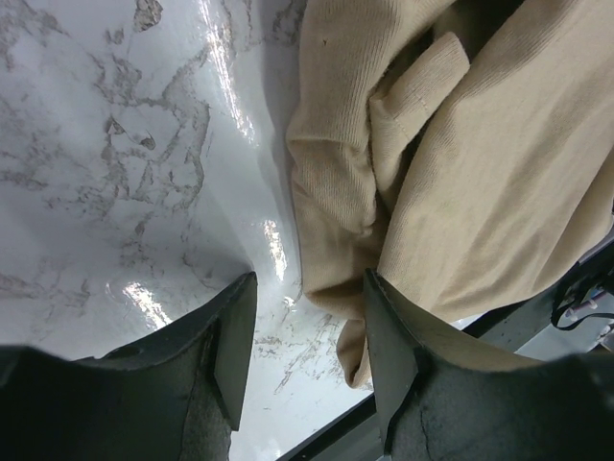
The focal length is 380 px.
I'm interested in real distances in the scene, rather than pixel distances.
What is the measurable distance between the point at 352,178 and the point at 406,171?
0.070 feet

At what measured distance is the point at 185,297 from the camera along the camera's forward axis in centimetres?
13.9

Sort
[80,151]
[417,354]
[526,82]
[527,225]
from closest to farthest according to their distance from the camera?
[417,354], [80,151], [526,82], [527,225]

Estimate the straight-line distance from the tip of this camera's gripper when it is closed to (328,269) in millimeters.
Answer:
12

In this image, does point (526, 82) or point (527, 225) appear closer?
point (526, 82)

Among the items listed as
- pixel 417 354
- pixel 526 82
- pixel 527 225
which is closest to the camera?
pixel 417 354

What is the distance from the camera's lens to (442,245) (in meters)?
0.160

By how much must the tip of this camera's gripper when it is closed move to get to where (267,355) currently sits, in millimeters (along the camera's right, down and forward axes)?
(-21, 44, 40)

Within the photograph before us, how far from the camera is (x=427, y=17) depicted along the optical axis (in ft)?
0.313

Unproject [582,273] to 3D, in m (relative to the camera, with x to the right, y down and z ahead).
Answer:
(0.304, 0.046, 0.419)

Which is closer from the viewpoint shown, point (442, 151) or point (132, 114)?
point (132, 114)

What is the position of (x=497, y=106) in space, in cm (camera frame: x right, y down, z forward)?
(5.9, -4.0, 11.9)

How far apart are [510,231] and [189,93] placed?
0.165 m

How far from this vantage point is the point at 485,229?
0.181 metres

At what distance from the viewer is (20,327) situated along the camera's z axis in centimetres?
11.2

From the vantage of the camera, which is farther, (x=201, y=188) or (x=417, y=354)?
(x=201, y=188)

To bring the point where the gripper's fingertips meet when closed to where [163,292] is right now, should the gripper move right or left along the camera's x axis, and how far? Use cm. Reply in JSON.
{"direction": "left", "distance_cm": 5.1}

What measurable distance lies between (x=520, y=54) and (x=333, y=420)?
10.67 inches

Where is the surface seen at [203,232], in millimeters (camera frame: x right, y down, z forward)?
(-37, 0, 128)

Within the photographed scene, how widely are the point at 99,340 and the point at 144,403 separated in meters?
0.092

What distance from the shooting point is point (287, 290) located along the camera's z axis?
169mm

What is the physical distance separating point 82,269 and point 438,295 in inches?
6.26

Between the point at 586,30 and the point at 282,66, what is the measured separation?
0.094 meters

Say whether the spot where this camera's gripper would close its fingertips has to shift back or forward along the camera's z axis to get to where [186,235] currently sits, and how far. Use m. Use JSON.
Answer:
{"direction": "back", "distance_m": 0.024}

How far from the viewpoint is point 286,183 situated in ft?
0.442

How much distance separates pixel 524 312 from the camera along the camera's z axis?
39.6cm

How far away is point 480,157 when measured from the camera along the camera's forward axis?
0.135m
